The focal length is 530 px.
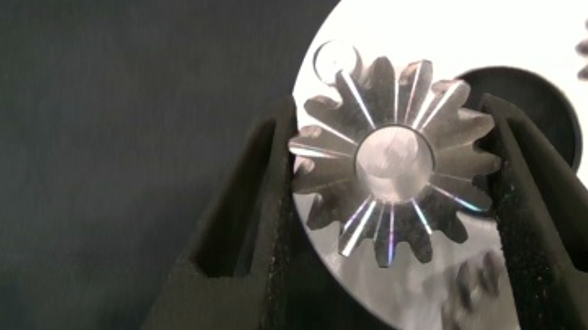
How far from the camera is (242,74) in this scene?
187mm

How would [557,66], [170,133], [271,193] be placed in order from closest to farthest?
[271,193] < [557,66] < [170,133]

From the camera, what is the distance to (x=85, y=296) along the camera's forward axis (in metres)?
0.212

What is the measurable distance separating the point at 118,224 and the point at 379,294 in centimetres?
10.0

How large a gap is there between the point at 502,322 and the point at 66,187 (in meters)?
0.161

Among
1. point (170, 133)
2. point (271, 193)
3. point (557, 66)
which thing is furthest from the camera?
point (170, 133)

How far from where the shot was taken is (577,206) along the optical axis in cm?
8.6

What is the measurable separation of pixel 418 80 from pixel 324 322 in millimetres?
114

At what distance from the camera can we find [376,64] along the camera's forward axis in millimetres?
101

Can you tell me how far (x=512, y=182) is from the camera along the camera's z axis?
0.309ft

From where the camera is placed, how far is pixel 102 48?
199mm

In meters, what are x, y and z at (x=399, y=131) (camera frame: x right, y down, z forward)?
(0.021, -0.007, 0.103)

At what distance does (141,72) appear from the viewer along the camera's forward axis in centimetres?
19.6

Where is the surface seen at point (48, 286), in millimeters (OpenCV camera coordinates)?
(-94, 47, 215)

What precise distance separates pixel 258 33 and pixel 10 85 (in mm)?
100

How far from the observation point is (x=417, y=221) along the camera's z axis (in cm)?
10.5

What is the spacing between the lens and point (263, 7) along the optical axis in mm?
183

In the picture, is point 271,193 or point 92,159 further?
point 92,159

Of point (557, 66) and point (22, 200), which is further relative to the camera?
point (22, 200)

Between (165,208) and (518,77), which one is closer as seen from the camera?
(518,77)

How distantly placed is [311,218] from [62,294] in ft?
0.477

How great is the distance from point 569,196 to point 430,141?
27 millimetres

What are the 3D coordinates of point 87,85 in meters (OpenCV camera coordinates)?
(-0.076, -0.030, 0.202)
